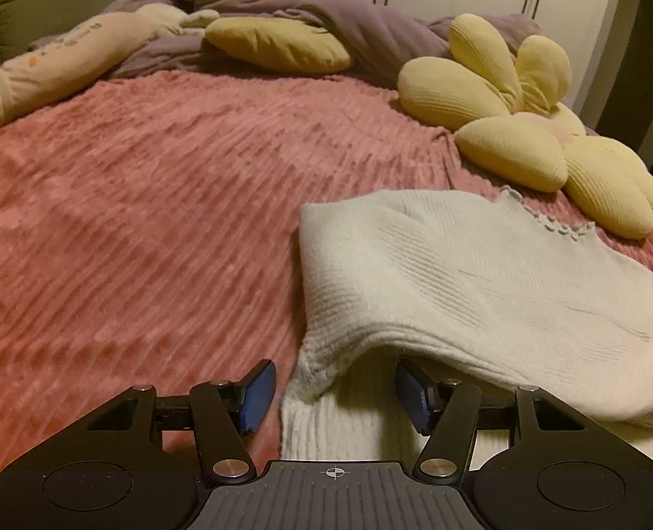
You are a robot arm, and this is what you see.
Taking depth into account, what's the distance between the white sweater at (451, 277) and the pink bedspread at (121, 206)?

24.6 centimeters.

Could you work out the distance between the flower pillow at (521, 126) and point (372, 410)?

39.4 centimeters.

Is the flower pillow at (521, 126) less than 90 centimeters from the camera? Write 1 for yes and 0 for no.

1

